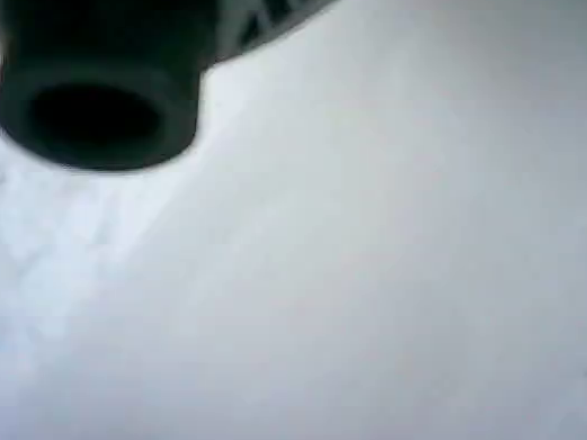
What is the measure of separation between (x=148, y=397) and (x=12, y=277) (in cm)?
8.4

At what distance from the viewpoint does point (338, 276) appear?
24.7 cm

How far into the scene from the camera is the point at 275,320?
0.817ft

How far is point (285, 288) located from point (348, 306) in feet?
0.11

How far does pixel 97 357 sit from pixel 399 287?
0.15 meters

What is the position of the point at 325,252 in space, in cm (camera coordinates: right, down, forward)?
(1.5, 1.6, 24.4)

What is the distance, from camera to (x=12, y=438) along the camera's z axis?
0.25 m

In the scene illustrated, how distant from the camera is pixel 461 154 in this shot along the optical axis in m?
0.24

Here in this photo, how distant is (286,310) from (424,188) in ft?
0.29

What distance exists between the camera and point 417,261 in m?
0.25

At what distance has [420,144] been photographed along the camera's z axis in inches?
9.30

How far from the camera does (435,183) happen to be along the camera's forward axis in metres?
0.24

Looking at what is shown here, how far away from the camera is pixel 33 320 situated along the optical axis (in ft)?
0.79

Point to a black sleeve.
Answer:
(97, 111)

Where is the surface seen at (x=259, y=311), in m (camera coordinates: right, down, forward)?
(-0.016, 0.044, 0.248)
